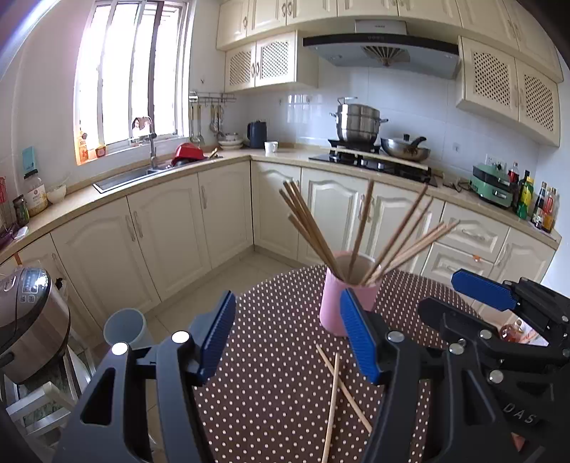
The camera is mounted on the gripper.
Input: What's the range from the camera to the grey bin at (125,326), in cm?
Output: Looks like 82.5 cm.
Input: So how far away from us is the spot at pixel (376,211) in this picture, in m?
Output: Close to 1.096 m.
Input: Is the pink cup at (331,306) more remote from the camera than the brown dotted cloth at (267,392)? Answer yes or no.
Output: Yes
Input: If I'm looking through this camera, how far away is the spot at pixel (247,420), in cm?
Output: Looks like 19.8 cm.
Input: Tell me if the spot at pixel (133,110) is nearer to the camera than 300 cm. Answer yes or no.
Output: Yes
